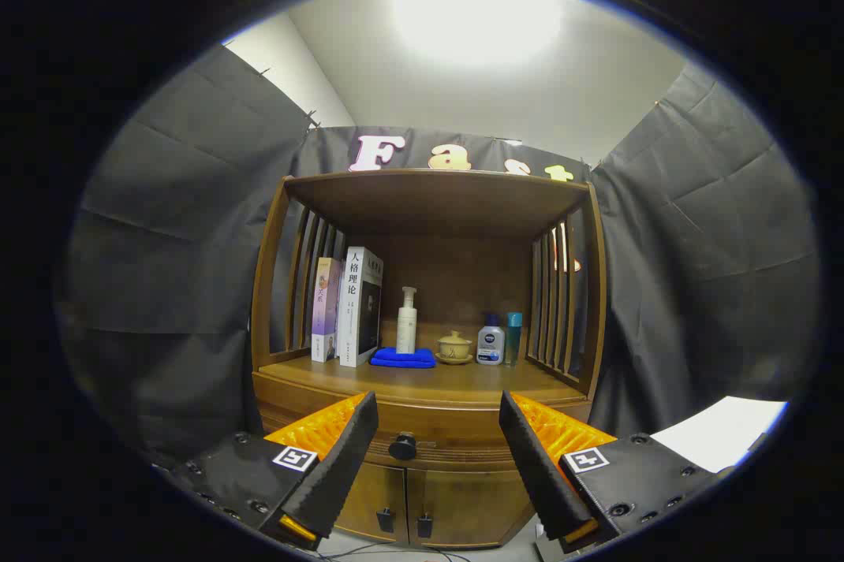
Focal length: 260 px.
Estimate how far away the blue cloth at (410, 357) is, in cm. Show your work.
Physical size ≈ 12.9 cm
Edge pixels: (372, 357), (434, 358)
Apparent size = √((434 - 372)² + (358 - 357)²) = 62 px
Distance = focal length × physical size / apparent size = 260 × 12.9 / 62 = 54.1 cm
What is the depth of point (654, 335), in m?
0.787
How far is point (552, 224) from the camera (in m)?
0.544
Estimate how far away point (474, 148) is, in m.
1.319
